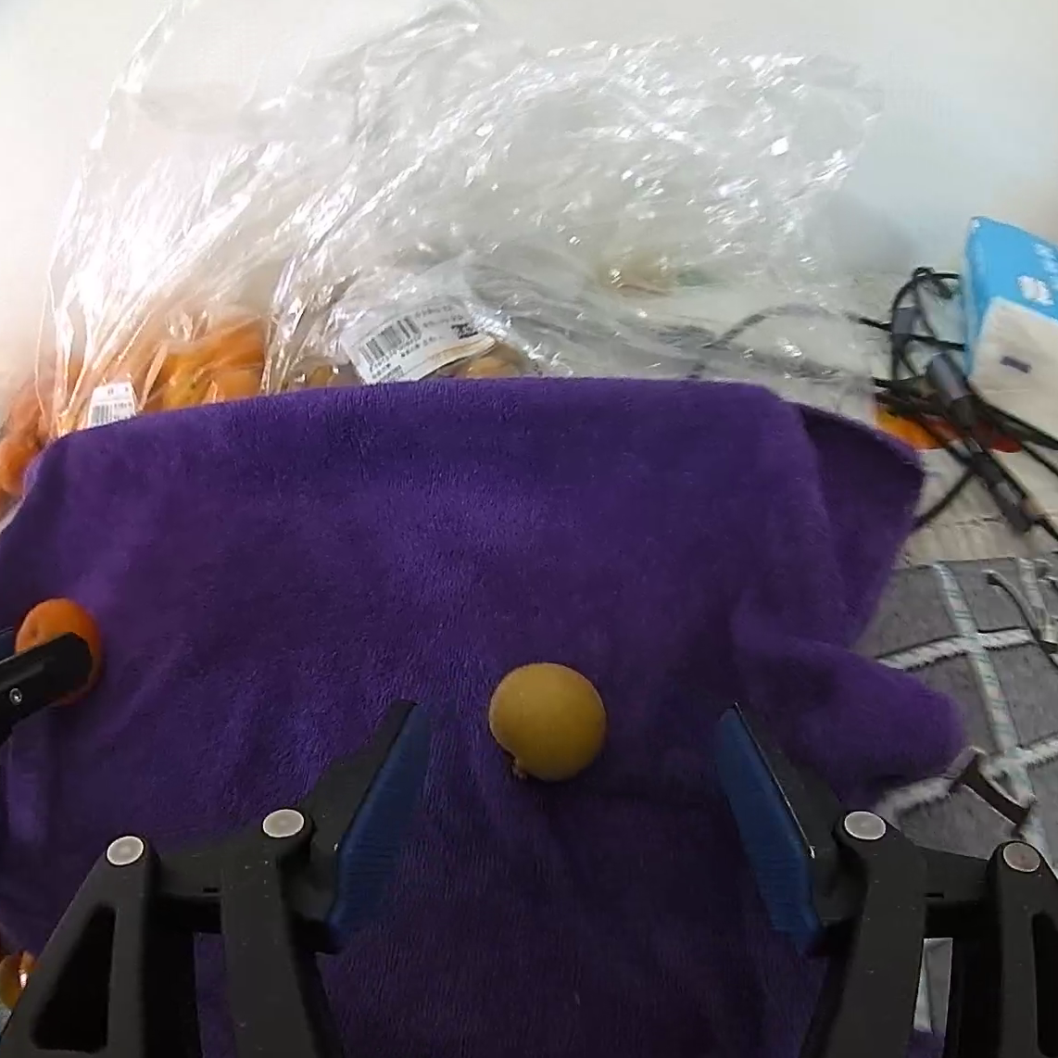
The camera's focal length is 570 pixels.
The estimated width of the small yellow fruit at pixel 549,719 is 2.5 cm.
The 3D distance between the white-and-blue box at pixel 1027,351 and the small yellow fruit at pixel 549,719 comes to 24.6 cm.
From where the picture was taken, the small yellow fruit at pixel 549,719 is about 12.4 cm away.
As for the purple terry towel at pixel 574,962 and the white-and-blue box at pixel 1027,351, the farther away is the white-and-blue box.
